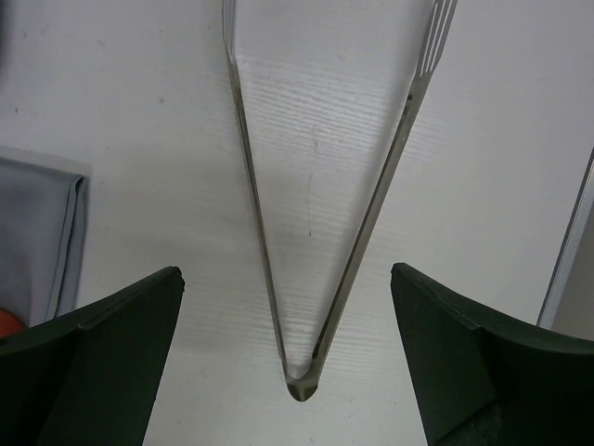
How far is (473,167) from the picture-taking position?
0.242 m

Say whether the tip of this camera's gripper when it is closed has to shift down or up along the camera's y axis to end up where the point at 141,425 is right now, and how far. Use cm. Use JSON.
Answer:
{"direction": "down", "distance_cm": 4.2}

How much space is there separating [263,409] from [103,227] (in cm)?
16.8

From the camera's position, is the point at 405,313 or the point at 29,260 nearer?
the point at 405,313

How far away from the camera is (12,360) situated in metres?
0.062

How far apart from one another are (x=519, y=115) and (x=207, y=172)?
0.206m

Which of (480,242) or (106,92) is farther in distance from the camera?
(480,242)

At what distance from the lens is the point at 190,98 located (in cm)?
22.4

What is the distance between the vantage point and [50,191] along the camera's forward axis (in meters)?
0.221

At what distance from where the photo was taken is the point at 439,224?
24.8 cm

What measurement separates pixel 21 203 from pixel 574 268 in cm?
38.1

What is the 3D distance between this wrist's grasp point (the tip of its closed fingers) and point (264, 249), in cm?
9.5

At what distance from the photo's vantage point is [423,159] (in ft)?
0.785

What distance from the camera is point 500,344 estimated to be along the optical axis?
7.0 centimetres

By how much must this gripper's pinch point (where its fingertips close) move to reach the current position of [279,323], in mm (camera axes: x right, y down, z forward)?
(-8, 48, 104)

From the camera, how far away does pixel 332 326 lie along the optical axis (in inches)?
10.06

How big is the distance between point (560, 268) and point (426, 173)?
0.127m

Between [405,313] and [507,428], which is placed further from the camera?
[405,313]

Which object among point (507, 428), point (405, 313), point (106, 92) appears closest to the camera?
point (507, 428)

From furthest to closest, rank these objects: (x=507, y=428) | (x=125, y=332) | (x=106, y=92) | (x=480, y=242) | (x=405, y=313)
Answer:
(x=480, y=242) > (x=106, y=92) > (x=405, y=313) > (x=125, y=332) > (x=507, y=428)

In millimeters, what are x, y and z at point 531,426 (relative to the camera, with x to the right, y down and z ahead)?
(41, 35, 63)

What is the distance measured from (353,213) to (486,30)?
0.142 meters

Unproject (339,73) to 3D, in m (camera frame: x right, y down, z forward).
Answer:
(0.025, -0.094, 0.227)

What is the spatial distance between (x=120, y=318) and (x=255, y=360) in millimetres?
174

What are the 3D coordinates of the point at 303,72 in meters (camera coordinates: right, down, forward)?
(0.003, -0.094, 0.226)

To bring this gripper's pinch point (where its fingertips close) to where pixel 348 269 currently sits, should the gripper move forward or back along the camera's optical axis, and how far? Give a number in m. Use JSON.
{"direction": "forward", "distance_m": 0.100}

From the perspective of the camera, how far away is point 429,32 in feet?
0.741
